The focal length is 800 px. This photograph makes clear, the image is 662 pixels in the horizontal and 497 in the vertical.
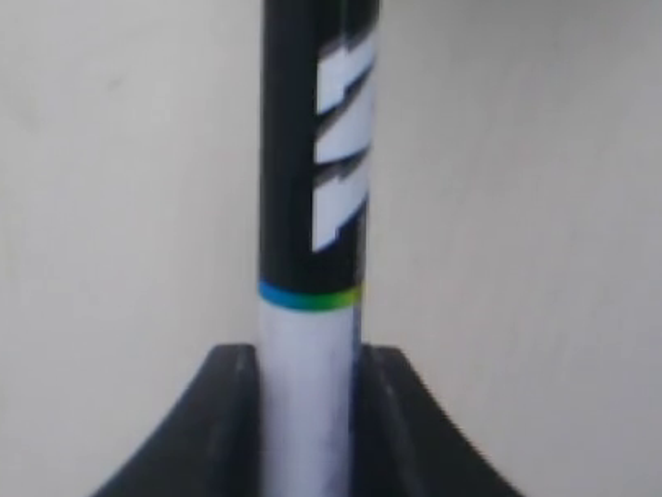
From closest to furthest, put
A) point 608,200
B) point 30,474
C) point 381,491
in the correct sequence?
point 381,491 → point 608,200 → point 30,474

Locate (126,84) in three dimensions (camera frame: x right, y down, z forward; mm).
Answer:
(-40, -32, 156)

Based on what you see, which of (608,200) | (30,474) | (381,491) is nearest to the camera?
(381,491)

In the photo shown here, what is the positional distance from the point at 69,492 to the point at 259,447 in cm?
9.9

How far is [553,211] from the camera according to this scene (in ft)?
0.506

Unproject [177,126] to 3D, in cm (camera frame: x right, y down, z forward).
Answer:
(-3.0, -2.4, 15.7)

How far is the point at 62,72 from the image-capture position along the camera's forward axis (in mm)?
156

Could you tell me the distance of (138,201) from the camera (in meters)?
0.163

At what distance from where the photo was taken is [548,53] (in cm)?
14.5

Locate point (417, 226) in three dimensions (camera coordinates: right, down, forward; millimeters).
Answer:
(17, -4, 158)

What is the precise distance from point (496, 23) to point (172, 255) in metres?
0.079

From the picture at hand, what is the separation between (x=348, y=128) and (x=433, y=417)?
0.035 meters

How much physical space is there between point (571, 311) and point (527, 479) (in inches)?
1.50

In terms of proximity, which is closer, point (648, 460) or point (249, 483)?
point (249, 483)

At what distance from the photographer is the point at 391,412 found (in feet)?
0.316

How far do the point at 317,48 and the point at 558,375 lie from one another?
0.339 feet

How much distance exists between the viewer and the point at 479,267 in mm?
159

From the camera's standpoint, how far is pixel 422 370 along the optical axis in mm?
167

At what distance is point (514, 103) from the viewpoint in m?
0.149

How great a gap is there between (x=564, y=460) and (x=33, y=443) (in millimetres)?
115

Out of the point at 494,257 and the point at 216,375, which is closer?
the point at 216,375

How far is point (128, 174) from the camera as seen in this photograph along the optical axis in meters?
0.161

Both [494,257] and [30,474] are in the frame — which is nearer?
[494,257]
